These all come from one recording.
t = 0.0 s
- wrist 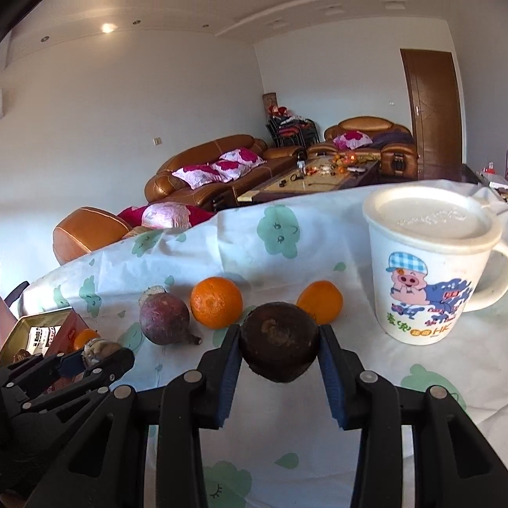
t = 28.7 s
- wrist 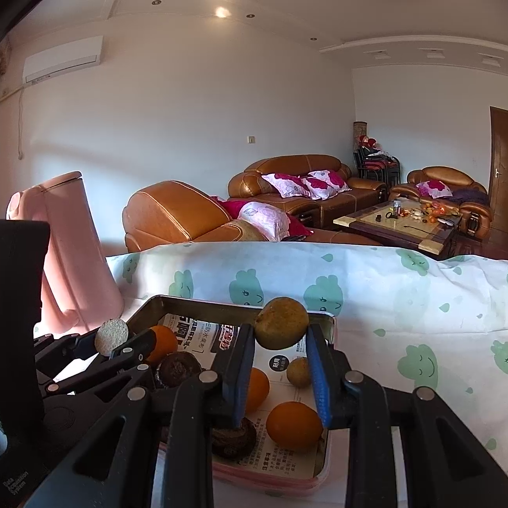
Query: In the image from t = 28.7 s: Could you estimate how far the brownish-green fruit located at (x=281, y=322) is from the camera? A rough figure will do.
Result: Roughly 11 cm
